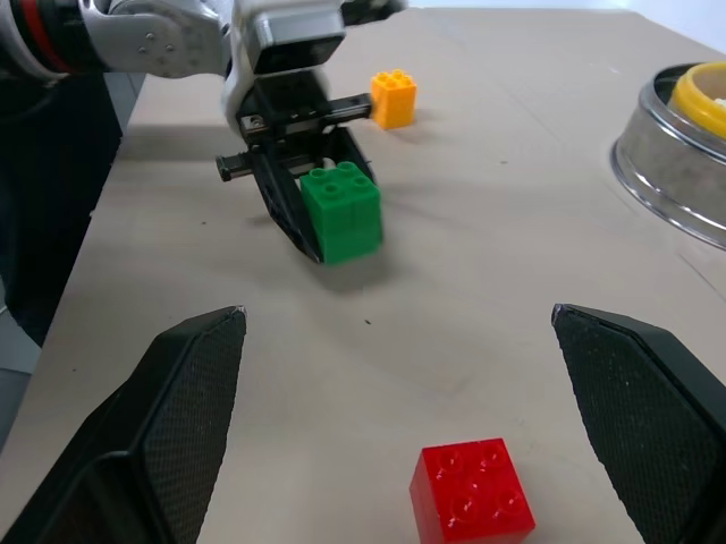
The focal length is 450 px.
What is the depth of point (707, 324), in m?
0.252
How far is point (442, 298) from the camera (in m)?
0.252
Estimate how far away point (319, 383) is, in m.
0.211
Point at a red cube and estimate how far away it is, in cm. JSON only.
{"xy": [472, 492], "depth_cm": 15.2}
